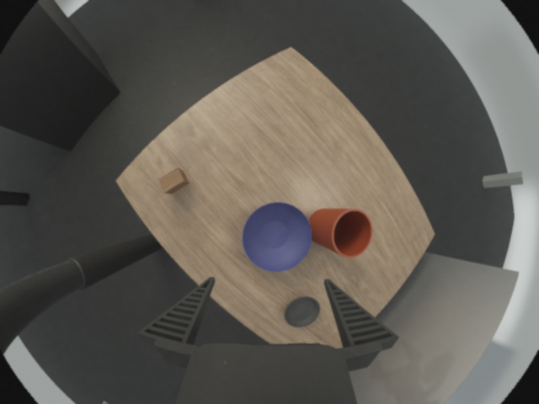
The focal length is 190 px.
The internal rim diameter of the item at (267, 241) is 0.12m.
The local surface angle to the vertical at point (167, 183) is 90°.
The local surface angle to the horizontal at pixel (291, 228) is 29°.
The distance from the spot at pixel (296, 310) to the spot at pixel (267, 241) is 0.17m.
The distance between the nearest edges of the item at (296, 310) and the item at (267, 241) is 0.08m.
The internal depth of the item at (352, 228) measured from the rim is 0.11m.
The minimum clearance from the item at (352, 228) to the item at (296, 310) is 0.11m.
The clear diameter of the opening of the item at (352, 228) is 0.07m.
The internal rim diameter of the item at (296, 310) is 0.08m.
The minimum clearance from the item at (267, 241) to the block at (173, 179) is 0.13m.
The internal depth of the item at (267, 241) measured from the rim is 0.04m.
